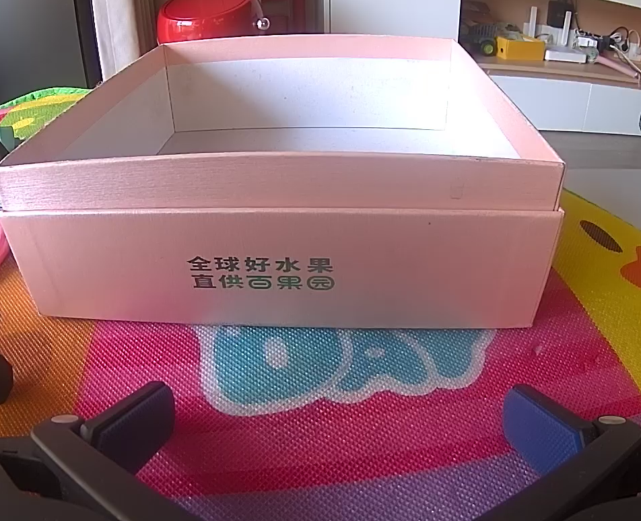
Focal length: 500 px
1. What's the depth of point 508,132 in this frame, in centimeters?
18.9 cm.
2. Is point 423,128 or point 256,412 the nearer one?
Point 256,412.
3. What distance is point 140,62 from the camera at, in centimeters?
27.1 cm.
4. How far from the camera would you say point 509,145 is, in centimeters?
19.0 cm.
